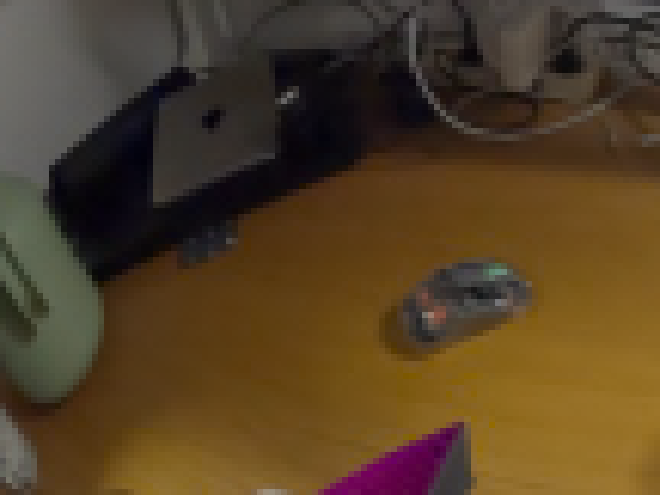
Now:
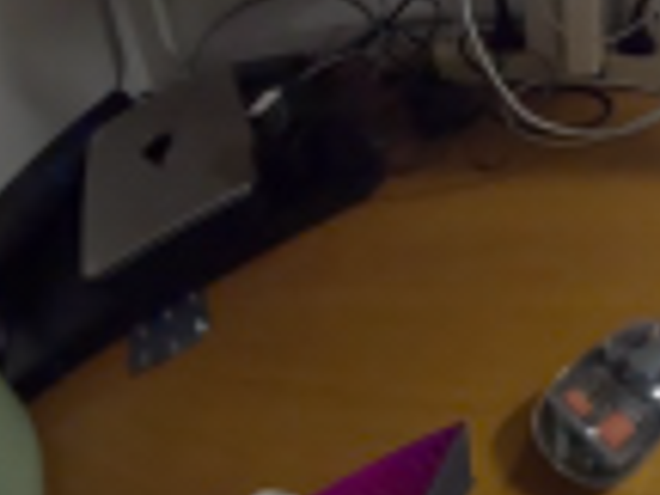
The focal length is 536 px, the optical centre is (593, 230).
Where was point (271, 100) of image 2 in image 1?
[291, 97]
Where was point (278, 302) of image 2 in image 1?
[282, 230]
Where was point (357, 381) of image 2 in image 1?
[319, 279]
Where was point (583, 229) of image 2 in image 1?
[480, 201]
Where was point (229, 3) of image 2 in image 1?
[273, 2]
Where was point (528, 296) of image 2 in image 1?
[430, 240]
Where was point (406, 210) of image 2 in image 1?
[374, 178]
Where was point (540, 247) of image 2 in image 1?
[449, 210]
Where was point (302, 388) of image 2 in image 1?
[287, 281]
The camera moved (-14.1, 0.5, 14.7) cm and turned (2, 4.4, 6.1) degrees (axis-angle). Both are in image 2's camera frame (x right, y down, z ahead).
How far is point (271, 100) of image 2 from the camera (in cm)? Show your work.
Same point in image 1: (291, 97)
Lens distortion: too large to triangulate
Estimated depth ≈ 31.9 cm
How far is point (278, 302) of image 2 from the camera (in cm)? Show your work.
Same point in image 1: (282, 230)
Lens distortion: too large to triangulate
Estimated depth ≈ 29.8 cm
